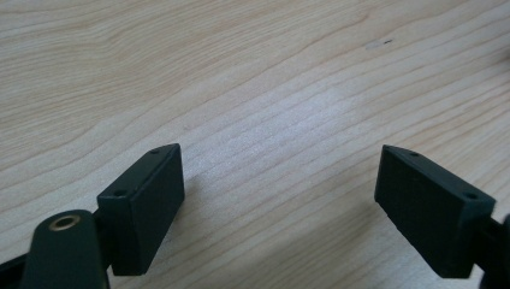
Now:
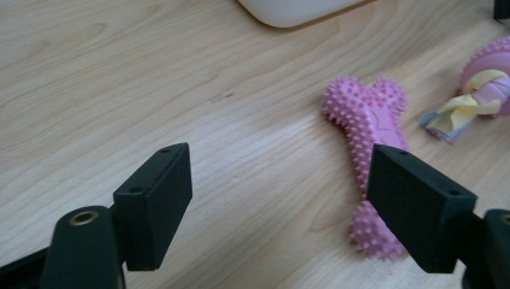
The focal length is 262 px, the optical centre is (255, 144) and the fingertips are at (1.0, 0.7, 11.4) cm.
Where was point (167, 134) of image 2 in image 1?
[313, 83]
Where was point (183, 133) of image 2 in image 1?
[333, 83]
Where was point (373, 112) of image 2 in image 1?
out of view
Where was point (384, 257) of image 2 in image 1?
out of view
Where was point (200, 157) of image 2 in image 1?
[360, 116]
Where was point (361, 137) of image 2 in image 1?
out of view
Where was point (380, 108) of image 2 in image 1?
out of view
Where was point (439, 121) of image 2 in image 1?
out of view
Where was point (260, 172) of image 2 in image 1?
[446, 145]
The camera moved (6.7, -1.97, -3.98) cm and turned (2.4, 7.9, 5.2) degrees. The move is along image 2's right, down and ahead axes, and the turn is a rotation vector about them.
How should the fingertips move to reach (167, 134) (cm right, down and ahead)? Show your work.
Match in image 1: (313, 83)
Lens distortion: small
Corrected for the turn = (313, 83) rotated by (-2.4, -7.9, -5.2) degrees = (271, 92)
Parallax in x = 271 - 167 = 104 px
Pixels from centre = 271 - 255 = 16 px
Depth = (focal length × move right - pixels from centre × move ahead) / parallax = (262 × 6.7 - 16 × (-3.98)) / 104 = (1755.4 - (-63.68)) / 104 = 1819.08 / 104 = 17.5 cm
Right of the camera = (x - centre x) × depth / focal length = (167 - 255) × 17.5 / 262 = -5.9 cm
Down from the camera = (y - centre y) × depth / focal length = (134 - 144) × 17.5 / 262 = -0.7 cm
From the fingertips = (right, down, depth) - fingertips = (-5.9, -0.7, 17.5) - (1.0, 0.7, 11.4) = (-6.9, -1.4, 6.1) cm
Is that point where the fingertips would close? no
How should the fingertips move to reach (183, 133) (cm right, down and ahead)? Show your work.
Match in image 1: (333, 83)
Lens distortion: small
Corrected for the turn = (333, 83) rotated by (-2.4, -7.9, -5.2) degrees = (289, 91)
Parallax in x = 289 - 183 = 106 px
Pixels from centre = 289 - 255 = 34 px
Depth = (focal length × move right - pixels from centre × move ahead) / parallax = (262 × 6.7 - 34 × (-3.98)) / 106 = (1755.4 - (-135.32)) / 106 = 1890.72 / 106 = 17.8 cm
Right of the camera = (x - centre x) × depth / focal length = (183 - 255) × 17.8 / 262 = -4.9 cm
Down from the camera = (y - centre y) × depth / focal length = (133 - 144) × 17.8 / 262 = -0.7 cm
From the fingertips = (right, down, depth) - fingertips = (-4.9, -0.7, 17.8) - (1.0, 0.7, 11.4) = (-5.9, -1.4, 6.4) cm
Is that point where the fingertips would close? no
